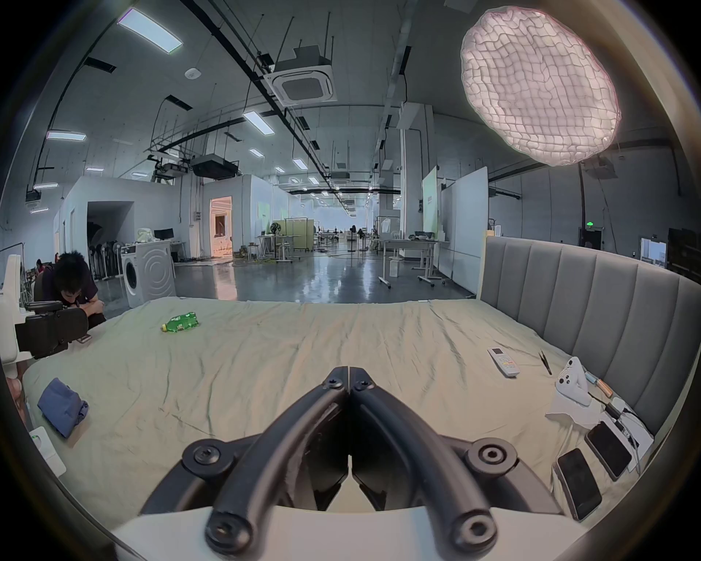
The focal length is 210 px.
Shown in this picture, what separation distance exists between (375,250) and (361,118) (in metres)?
4.556

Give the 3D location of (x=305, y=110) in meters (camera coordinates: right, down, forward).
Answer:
(-1.443, -5.417, 5.030)

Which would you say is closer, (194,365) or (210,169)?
(194,365)

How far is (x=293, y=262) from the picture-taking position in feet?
17.688

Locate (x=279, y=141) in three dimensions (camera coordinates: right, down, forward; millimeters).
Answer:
(-2457, -4815, 5868)

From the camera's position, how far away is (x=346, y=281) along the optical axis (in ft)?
11.883

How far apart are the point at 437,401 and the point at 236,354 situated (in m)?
0.548

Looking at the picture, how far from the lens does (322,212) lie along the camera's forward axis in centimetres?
711.7

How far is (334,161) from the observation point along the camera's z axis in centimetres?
730.3

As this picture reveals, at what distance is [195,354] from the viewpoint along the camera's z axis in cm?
49.6

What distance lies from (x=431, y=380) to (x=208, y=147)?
27.439ft

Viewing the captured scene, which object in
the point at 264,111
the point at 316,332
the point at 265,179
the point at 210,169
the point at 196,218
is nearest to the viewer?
the point at 316,332

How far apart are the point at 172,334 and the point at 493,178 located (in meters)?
9.864

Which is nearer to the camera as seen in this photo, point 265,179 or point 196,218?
point 196,218

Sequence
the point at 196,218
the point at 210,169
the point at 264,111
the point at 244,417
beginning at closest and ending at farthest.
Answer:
the point at 244,417, the point at 264,111, the point at 210,169, the point at 196,218

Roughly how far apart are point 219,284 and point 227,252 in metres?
3.919

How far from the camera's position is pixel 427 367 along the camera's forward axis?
1.622ft

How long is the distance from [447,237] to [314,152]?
6.195 m

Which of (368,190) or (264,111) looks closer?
(264,111)

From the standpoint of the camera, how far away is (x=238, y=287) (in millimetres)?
3240

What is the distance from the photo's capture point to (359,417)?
76mm

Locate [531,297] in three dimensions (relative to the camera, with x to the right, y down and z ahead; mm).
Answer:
(707, 66, 611)

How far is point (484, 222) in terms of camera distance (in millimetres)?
2242
